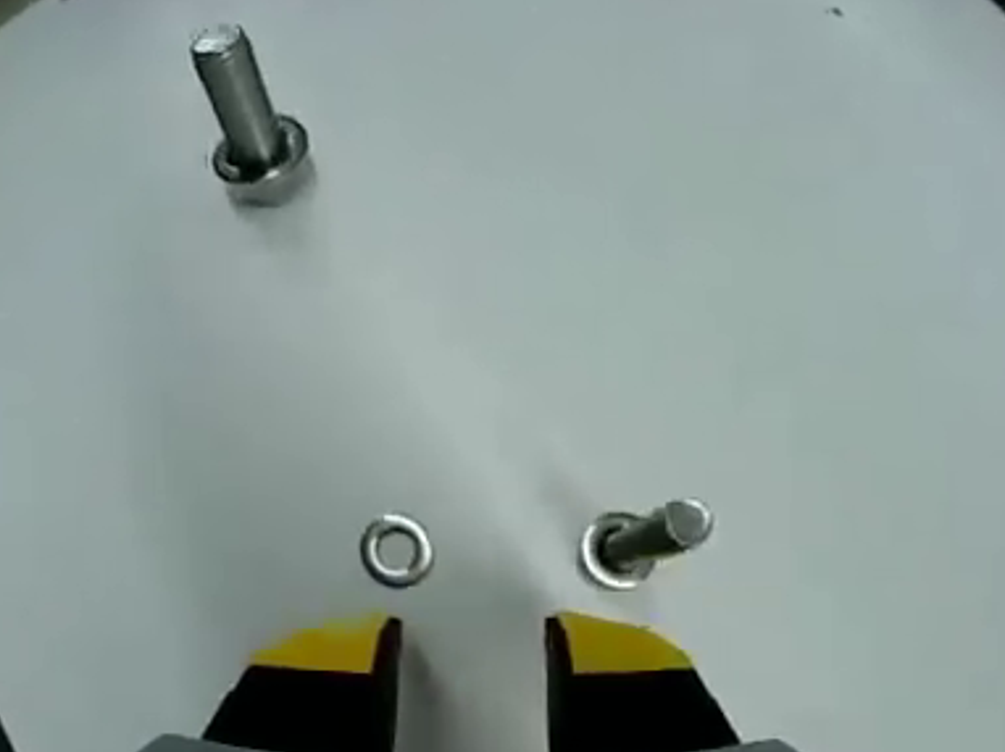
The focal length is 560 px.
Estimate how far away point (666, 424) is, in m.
0.152
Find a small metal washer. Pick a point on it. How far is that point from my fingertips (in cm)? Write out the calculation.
Where the fingertips would meet: at (492, 601), depth ≈ 12.8 cm
Small metal washer: at (393, 521), depth ≈ 14.5 cm
Forward = object depth - fingertip depth = 14.5 - 12.8 = 1.7 cm
Right of the fingertips ≈ -2.6 cm
Down from the fingertips ≈ -1.6 cm
Total distance = sqrt(forward^2 + right^2 + down^2) = sqrt(1.7^2 + (-2.6)^2 + (-1.6)^2) = 3.5 cm
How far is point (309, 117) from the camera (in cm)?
20.9
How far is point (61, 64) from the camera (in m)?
0.261
